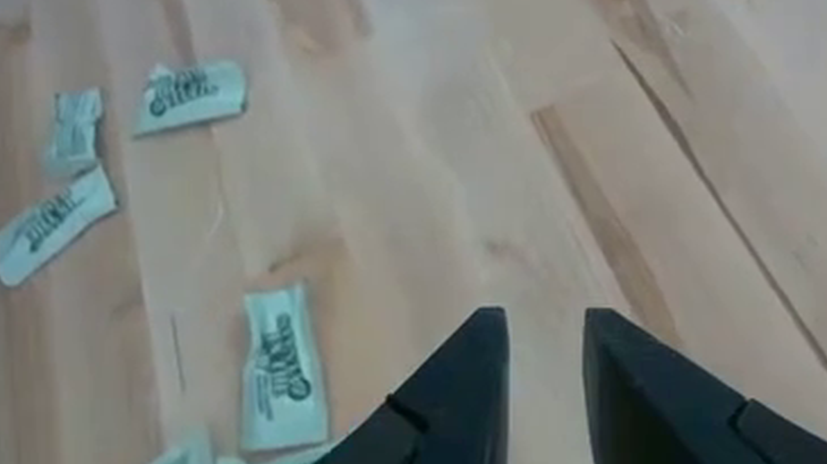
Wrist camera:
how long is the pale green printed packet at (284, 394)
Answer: around 59 millimeters
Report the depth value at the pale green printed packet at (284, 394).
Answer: around 267 millimeters
